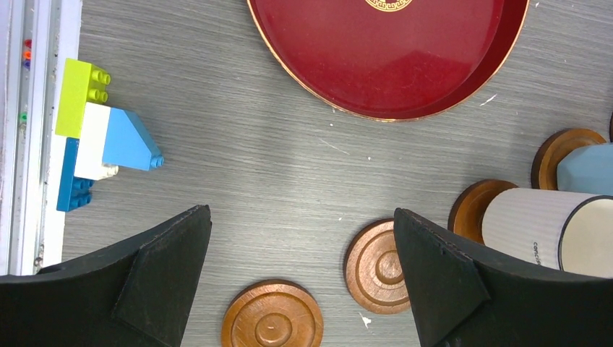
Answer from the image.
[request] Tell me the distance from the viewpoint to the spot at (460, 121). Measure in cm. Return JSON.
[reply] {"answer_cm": 35.7}
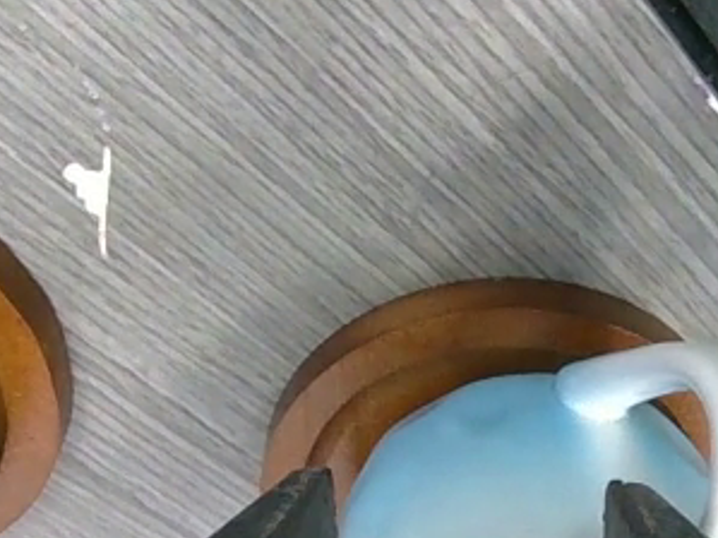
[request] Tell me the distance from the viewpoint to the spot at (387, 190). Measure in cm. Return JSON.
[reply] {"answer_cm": 20.3}
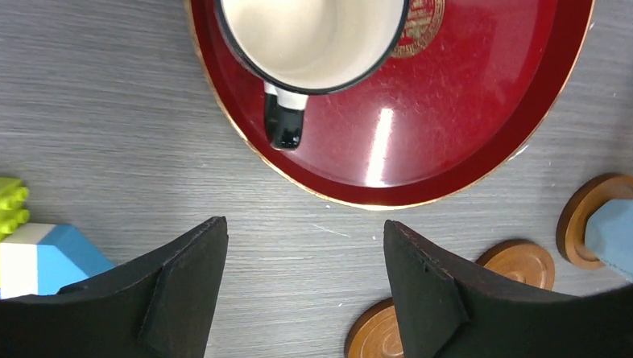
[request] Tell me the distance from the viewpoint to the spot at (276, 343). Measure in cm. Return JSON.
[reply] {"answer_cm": 32.1}
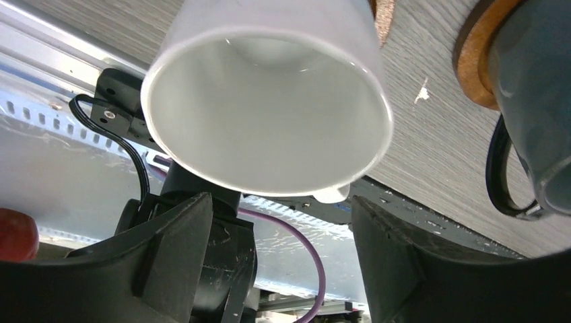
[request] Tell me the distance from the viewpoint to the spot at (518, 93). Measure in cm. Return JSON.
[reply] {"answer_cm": 13.5}
